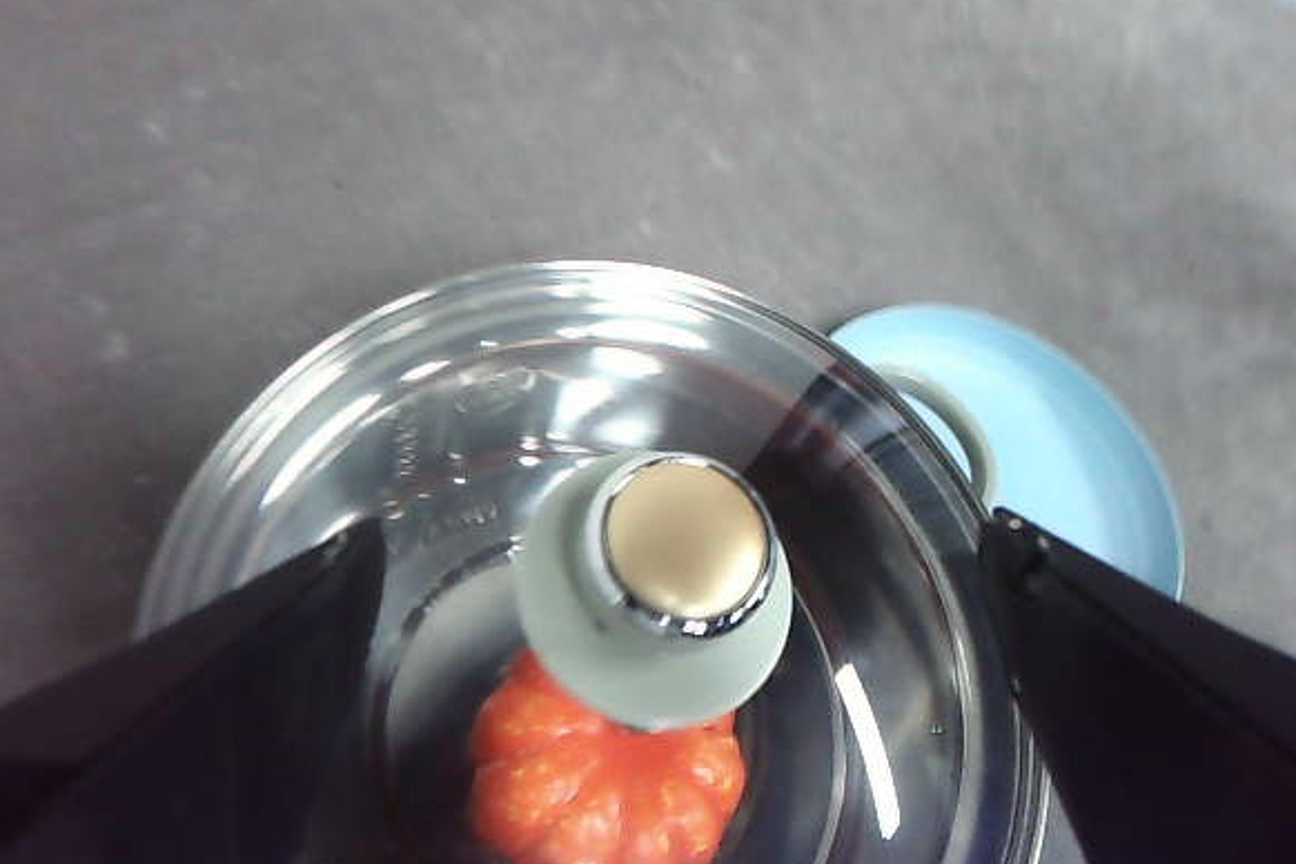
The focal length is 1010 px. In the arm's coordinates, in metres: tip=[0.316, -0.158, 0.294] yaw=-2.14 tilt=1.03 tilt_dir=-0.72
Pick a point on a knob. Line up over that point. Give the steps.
Knob: at (658, 586)
Going straight down, the gripper lands at: (545, 821)
Gap right in the image ≈ 0.013 m
Gap up in the image ≈ 0.033 m
Image right, in the arm's axes = (cos(yaw), sin(yaw)) = (cos(-2.14), sin(-2.14)) = (-0.539, -0.842)
Image up, in the arm's axes = (-sin(yaw), cos(yaw)) = (0.842, -0.539)
Move = gap right × image right + gap up × image up = 0.013 × (-0.539, -0.842) + 0.033 × (0.842, -0.539) = (0.021, -0.029) m
Target = tip + move = (0.316, -0.158) + (0.021, -0.029) = (0.337, -0.187) m
Distance to move = √(0.021² + (-0.029)²) = 0.036 m
Lined up before moving (within 0.02 m)? 0.036 ≥ 0.02, so no
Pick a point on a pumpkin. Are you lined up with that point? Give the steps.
Pumpkin: at (604, 787)
Going straight down, the gripper lands at: (545, 821)
Gap right in the image ≈ 0.013 m
Gap up in the image ≈ 0.009 m
Image right, in the arm's axes = (cos(yaw), sin(yaw)) = (cos(-2.14), sin(-2.14)) = (-0.539, -0.842)
Image up, in the arm's axes = (-sin(yaw), cos(yaw)) = (0.842, -0.539)
Move = gap right × image right + gap up × image up = 0.013 × (-0.539, -0.842) + 0.009 × (0.842, -0.539) = (0.001, -0.016) m
Target = tip + move = (0.316, -0.158) + (0.001, -0.016) = (0.317, -0.174) m
Distance to move = √(0.001² + (-0.016)²) = 0.016 m
Lined up (within 0.02 m)? 0.016 < 0.02, so yes
